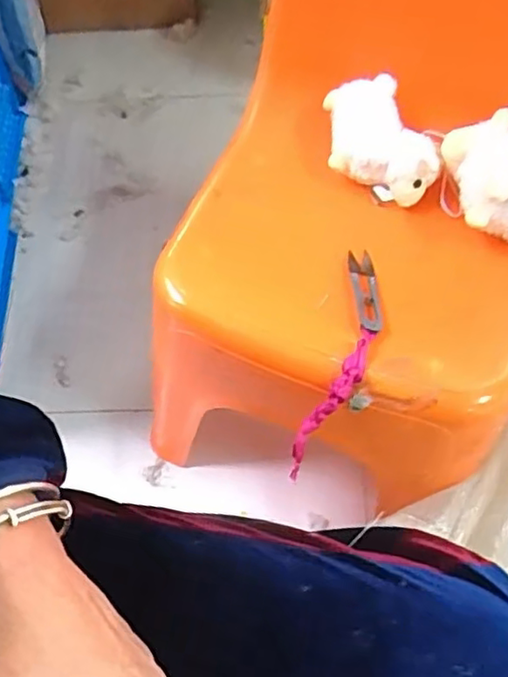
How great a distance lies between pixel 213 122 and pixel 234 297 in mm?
662

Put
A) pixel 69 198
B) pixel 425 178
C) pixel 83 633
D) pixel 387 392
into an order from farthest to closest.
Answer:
1. pixel 69 198
2. pixel 425 178
3. pixel 387 392
4. pixel 83 633

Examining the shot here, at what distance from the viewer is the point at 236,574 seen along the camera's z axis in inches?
12.35

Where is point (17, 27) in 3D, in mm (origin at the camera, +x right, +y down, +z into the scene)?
(-335, -437, 918)

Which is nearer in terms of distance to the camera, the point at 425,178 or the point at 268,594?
the point at 268,594

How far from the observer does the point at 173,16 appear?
116.3 centimetres

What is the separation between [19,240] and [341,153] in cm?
56.6

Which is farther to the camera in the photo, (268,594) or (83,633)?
(268,594)

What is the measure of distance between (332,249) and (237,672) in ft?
1.297

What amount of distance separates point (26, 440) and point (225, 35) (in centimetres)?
106.6

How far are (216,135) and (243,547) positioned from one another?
0.893m

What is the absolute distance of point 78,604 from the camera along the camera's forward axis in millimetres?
261

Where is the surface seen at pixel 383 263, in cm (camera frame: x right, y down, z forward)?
(11.5, -6.5, 59.5)

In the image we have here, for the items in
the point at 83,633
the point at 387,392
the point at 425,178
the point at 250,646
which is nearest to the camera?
the point at 83,633

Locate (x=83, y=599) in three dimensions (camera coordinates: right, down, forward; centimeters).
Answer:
(-7.5, 11.4, 26.5)

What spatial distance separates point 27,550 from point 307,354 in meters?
0.306

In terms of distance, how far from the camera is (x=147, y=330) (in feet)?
3.006

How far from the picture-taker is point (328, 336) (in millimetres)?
531

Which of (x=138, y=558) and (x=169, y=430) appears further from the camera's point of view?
(x=169, y=430)

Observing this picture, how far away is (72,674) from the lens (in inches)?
9.33

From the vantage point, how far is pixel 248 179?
61.1 cm

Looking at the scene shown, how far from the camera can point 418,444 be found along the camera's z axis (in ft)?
1.811

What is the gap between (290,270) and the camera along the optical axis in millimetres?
580
